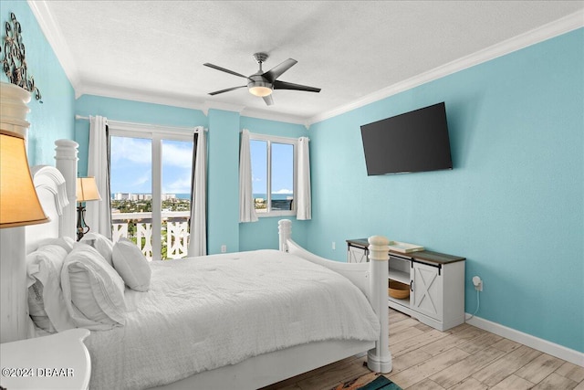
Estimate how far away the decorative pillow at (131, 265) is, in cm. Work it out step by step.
Endpoints: (116, 242), (148, 290)
Actual size ~ 39.9 cm
Apparent size = sqrt((148 - 116)**2 + (290 - 242)**2) = 58 px
Focal length ~ 310 px
Depth = focal length * actual size / apparent size = 310 * 39.9 / 58 = 213.3 cm
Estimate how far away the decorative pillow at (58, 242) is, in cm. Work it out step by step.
Endpoints: (40, 241), (73, 246)
Actual size ~ 21.9 cm
Apparent size = sqrt((73 - 40)**2 + (246 - 241)**2) = 33 px
Depth = focal length * actual size / apparent size = 310 * 21.9 / 33 = 205.7 cm
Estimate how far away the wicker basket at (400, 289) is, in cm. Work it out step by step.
Endpoints: (388, 289), (410, 289)
Actual size ~ 25.1 cm
Apparent size = 410 - 388 = 22 px
Depth = focal length * actual size / apparent size = 310 * 25.1 / 22 = 353.7 cm
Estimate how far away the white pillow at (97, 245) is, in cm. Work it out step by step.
Endpoints: (79, 240), (112, 264)
Actual size ~ 30.1 cm
Apparent size = sqrt((112 - 79)**2 + (264 - 240)**2) = 41 px
Depth = focal length * actual size / apparent size = 310 * 30.1 / 41 = 227.6 cm
